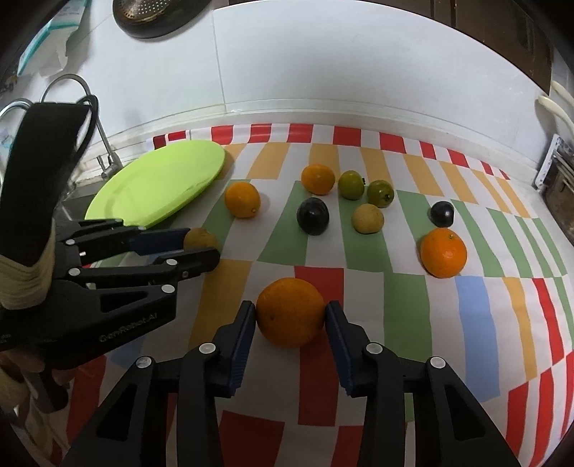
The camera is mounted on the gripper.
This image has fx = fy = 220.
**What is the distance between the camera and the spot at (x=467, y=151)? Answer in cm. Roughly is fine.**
Roughly 29 cm.

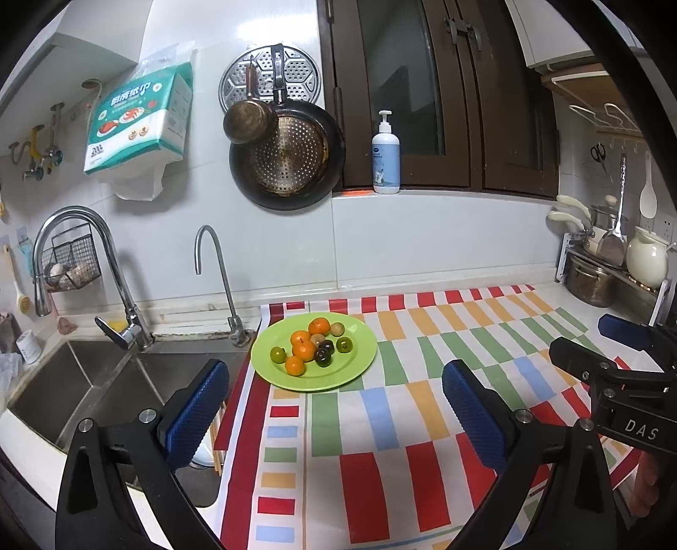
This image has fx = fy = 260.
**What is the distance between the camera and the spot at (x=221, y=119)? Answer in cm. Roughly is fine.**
Roughly 42 cm.

